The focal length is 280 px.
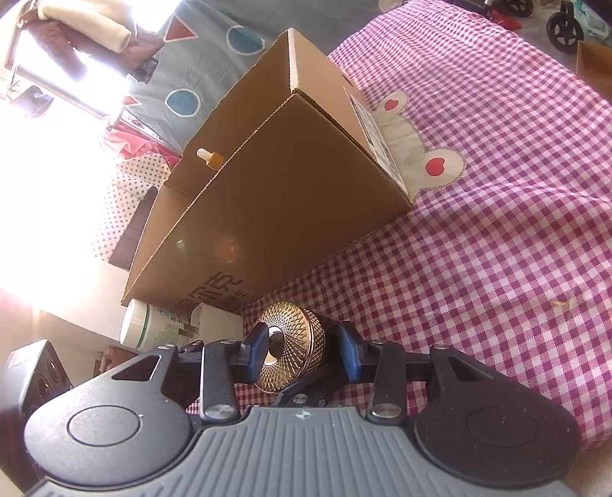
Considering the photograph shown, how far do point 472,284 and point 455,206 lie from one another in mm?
48

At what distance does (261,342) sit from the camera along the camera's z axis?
0.383 feet

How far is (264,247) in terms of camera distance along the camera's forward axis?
209 millimetres

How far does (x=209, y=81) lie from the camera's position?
1.321m

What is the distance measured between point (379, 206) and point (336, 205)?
0.096 feet

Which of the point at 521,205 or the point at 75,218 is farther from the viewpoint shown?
the point at 75,218

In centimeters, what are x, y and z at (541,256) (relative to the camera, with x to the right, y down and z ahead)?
(12.0, -0.2, 10.9)

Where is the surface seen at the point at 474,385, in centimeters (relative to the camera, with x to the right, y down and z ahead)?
(4.5, 3.3, 6.1)

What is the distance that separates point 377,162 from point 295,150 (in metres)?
0.047

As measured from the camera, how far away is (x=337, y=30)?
109.7cm

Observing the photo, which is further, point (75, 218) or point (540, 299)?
point (75, 218)

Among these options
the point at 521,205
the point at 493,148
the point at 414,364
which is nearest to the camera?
the point at 414,364

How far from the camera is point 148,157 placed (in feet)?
4.170

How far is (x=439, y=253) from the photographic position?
0.156 m

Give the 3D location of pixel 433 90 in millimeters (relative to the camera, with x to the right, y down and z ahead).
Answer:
(116, -154, 206)

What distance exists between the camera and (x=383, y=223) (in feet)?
0.642

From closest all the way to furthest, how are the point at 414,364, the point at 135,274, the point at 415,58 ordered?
the point at 414,364
the point at 415,58
the point at 135,274

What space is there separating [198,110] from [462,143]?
1.719 metres

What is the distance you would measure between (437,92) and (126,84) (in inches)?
72.77

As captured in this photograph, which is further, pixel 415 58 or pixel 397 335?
pixel 415 58

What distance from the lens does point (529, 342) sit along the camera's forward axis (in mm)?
100

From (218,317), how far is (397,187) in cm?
19.6

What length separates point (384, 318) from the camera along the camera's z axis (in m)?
0.166
